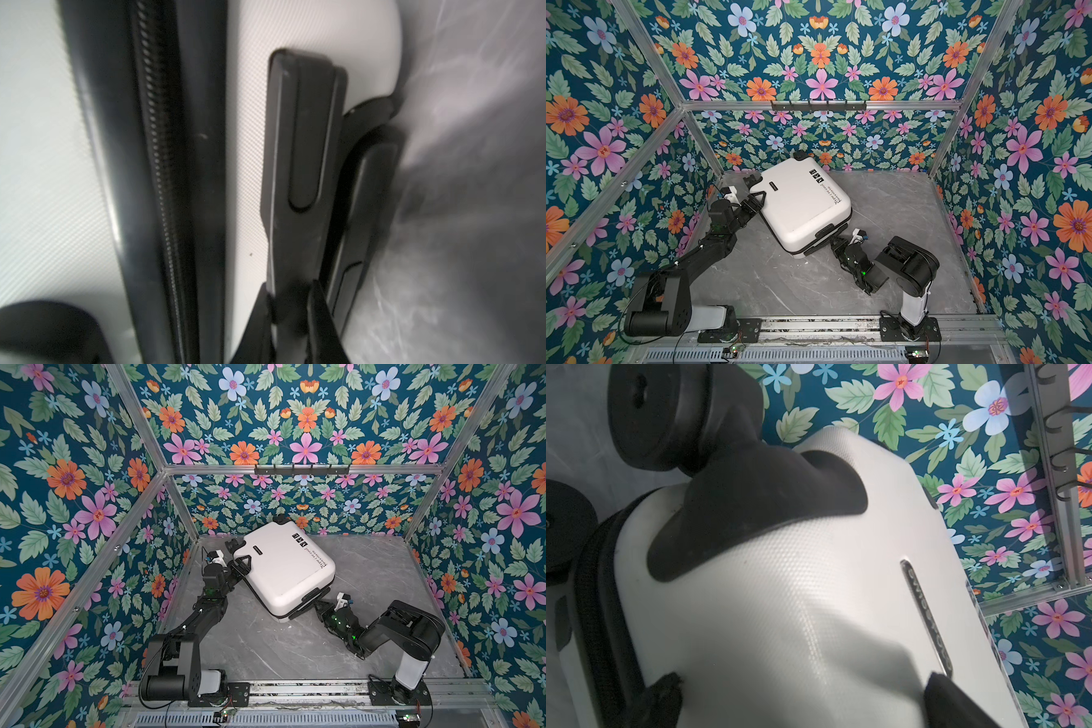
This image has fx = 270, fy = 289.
gripper centering move for the wheels near (651, 389): Left 2.3 in; up 3.4 in.
fingertips to the wheels near (651, 389) along approach axis: 2.2 in.
